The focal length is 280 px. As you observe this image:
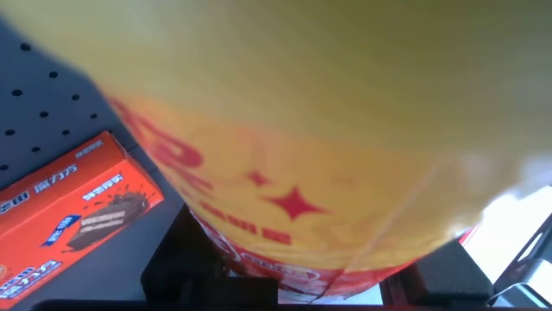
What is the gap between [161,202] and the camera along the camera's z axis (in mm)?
315

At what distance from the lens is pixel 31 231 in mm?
213

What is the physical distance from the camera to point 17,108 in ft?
0.608

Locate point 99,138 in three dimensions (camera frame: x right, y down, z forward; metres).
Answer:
(-0.149, -0.017, 0.236)

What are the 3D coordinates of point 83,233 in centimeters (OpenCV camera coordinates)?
(-17.8, 6.9, 25.8)

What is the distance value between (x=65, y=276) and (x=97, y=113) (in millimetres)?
170

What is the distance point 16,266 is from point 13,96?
14.3 centimetres

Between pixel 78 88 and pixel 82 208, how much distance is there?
0.323 ft

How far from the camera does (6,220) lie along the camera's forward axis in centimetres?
20.0

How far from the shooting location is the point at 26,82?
179 mm

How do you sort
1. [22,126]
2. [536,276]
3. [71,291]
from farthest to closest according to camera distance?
[536,276]
[71,291]
[22,126]

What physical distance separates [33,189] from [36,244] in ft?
0.163

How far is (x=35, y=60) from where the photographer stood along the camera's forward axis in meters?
0.175

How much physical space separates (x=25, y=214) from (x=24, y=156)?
0.142 feet

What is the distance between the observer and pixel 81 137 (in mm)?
234

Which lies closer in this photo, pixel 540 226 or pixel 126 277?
pixel 126 277

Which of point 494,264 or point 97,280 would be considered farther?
point 494,264

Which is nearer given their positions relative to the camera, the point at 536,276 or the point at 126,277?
the point at 126,277

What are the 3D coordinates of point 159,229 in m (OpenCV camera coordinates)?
(-0.126, 0.076, 0.303)

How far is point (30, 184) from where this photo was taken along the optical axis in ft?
0.696

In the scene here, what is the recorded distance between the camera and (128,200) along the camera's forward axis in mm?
269

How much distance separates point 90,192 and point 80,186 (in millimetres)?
11

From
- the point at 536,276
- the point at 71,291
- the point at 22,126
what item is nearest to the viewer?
the point at 22,126
